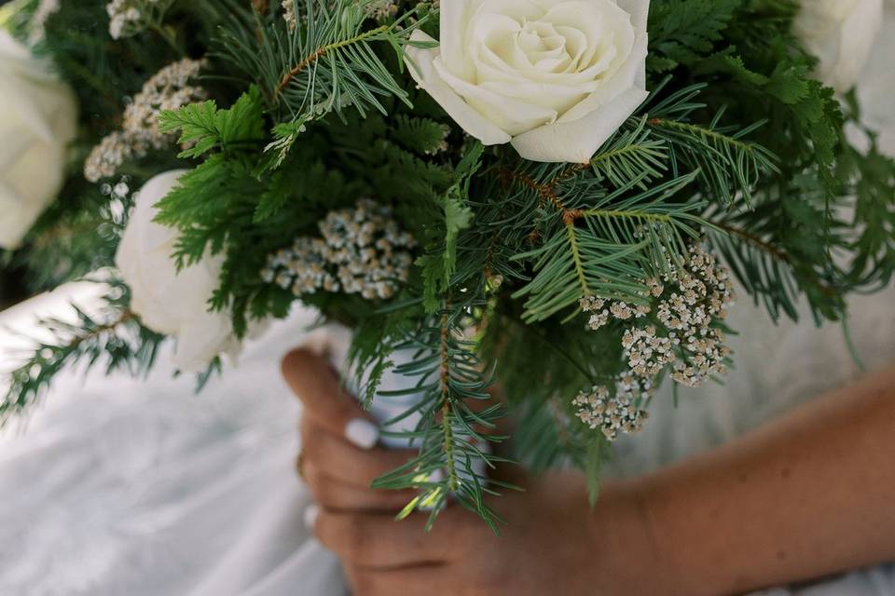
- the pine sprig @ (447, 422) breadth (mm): 44
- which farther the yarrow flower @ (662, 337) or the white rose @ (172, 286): white rose
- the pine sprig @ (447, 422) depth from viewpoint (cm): 40
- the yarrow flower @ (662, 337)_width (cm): 5
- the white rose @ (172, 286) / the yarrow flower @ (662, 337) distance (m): 0.20
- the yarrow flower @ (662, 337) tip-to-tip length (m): 0.07
